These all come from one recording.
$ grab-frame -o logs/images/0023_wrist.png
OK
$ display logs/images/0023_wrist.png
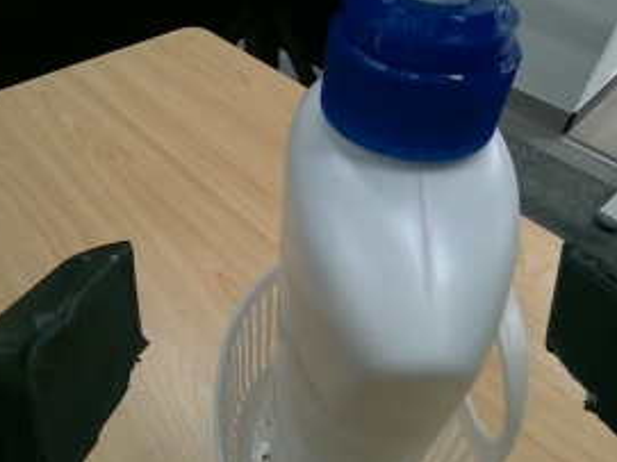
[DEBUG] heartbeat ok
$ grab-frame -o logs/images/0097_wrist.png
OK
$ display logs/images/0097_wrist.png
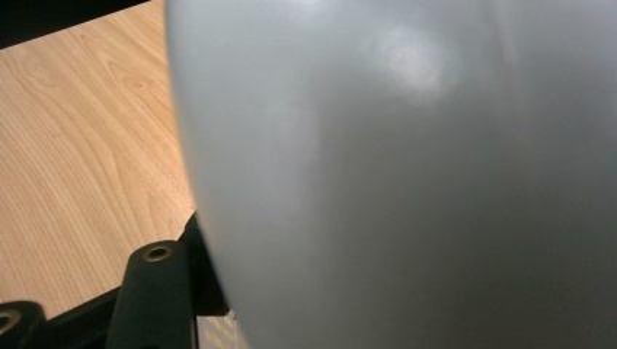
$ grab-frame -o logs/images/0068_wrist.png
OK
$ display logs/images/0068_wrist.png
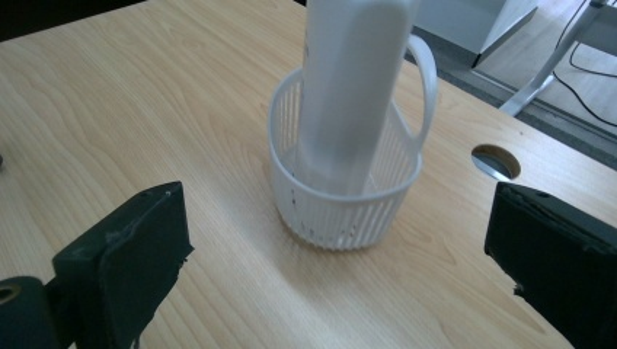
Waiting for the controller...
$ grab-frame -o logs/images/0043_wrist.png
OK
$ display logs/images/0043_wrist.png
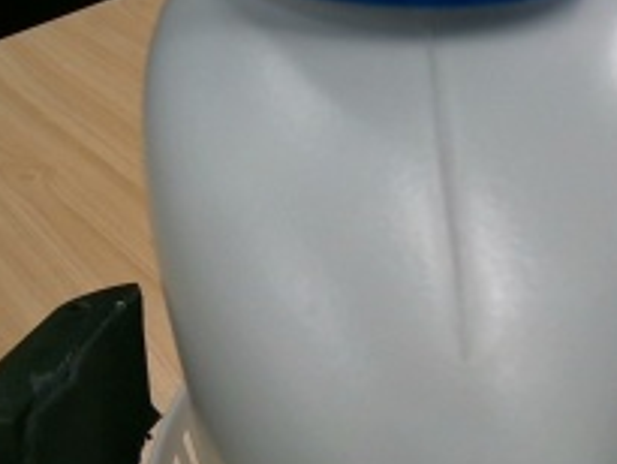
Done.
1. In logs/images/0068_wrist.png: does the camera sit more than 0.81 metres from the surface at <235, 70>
Nope
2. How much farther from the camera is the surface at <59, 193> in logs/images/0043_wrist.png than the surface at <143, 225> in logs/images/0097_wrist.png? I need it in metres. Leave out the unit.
0.135
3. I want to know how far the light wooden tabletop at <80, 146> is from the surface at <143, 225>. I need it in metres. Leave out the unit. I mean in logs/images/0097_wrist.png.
0.111
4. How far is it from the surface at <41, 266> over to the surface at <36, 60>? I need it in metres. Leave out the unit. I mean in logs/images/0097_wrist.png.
0.265
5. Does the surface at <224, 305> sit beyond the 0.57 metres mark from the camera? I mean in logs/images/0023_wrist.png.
Nope
